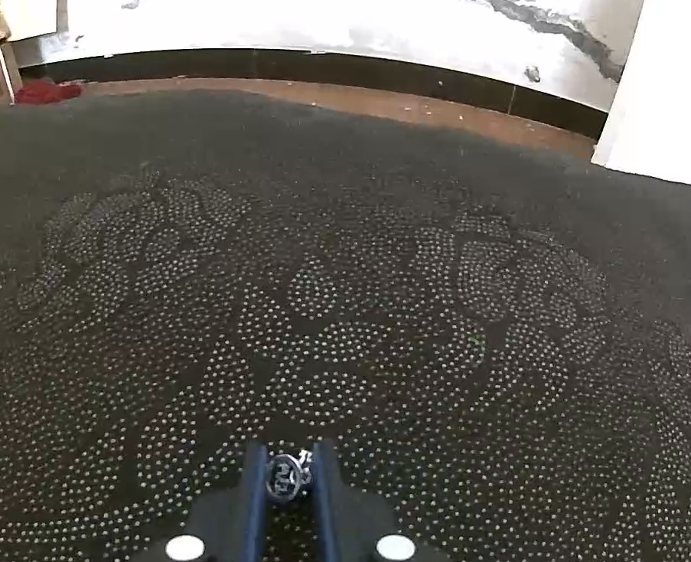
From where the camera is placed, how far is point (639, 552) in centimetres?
11.0

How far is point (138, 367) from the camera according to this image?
0.460 ft

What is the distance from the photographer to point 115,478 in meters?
0.11

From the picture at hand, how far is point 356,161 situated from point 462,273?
86 mm

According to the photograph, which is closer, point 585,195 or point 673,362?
point 673,362

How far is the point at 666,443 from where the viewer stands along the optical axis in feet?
0.45

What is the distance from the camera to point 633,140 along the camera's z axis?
86.6 centimetres

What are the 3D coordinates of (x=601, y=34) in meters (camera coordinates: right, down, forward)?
(0.796, -0.775, 1.135)

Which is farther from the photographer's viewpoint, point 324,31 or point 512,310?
point 324,31

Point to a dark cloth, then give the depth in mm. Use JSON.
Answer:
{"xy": [288, 265], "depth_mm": 178}

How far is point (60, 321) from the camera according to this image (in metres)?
0.15

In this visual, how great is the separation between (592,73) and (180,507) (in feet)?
5.18

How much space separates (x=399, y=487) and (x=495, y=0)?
1415 millimetres

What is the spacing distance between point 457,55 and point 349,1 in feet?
1.17

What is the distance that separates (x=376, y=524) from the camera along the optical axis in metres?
0.09

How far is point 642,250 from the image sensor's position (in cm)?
21.5

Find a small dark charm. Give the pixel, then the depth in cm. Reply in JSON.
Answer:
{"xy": [285, 481], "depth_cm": 11.8}

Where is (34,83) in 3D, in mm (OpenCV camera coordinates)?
(-999, -711, 1220)

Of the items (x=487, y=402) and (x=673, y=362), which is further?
(x=673, y=362)
